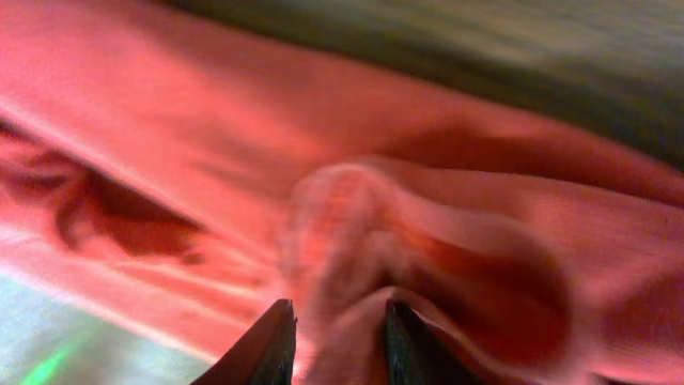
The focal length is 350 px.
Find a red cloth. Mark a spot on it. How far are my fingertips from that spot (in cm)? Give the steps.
Where the fingertips would meet: at (338, 318), depth ≈ 9.5 cm
Red cloth: at (188, 112), depth ≈ 8.8 cm
Ahead = object depth − fingertip depth = 8.8 − 9.5 = -0.7 cm
Right of the fingertips ≈ -3.8 cm
Down from the fingertips ≈ -5.5 cm
Distance = √(ahead² + right² + down²) = √((-0.7)² + (-3.8)² + (-5.5)²) = 6.7 cm
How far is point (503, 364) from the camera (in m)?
0.076
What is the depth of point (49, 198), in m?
0.117
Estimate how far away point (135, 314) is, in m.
0.157
